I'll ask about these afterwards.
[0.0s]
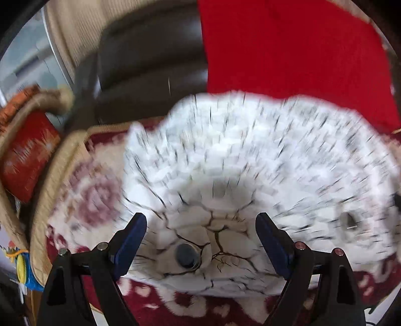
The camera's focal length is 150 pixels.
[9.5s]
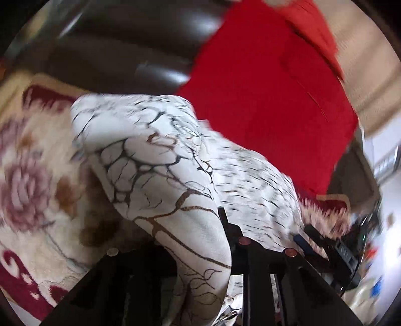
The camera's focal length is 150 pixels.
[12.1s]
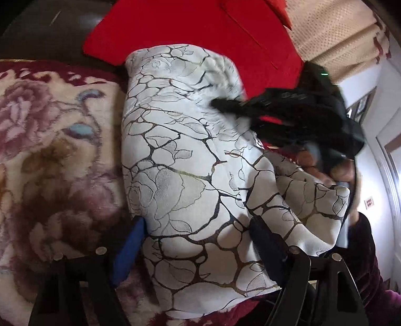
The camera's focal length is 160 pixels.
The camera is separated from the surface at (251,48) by 42.5cm.
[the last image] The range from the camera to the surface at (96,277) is 4.7cm.
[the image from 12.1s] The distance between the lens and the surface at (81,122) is 15.3cm.
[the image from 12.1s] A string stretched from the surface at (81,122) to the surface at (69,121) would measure 1.7cm.
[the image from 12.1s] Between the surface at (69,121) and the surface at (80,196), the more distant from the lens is the surface at (69,121).
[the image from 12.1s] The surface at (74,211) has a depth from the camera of 10.6cm.
